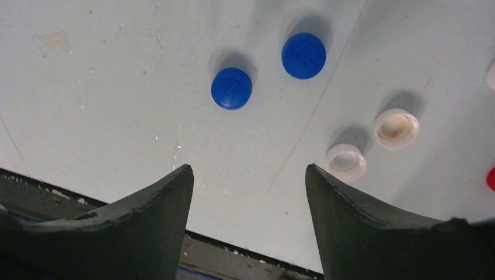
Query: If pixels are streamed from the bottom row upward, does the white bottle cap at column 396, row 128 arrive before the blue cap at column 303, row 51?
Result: yes
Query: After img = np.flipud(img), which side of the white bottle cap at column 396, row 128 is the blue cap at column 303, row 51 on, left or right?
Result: left
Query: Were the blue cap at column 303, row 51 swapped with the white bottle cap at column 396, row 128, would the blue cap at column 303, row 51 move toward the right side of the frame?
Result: yes
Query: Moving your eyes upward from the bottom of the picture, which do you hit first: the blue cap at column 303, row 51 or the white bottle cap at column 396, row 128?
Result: the white bottle cap
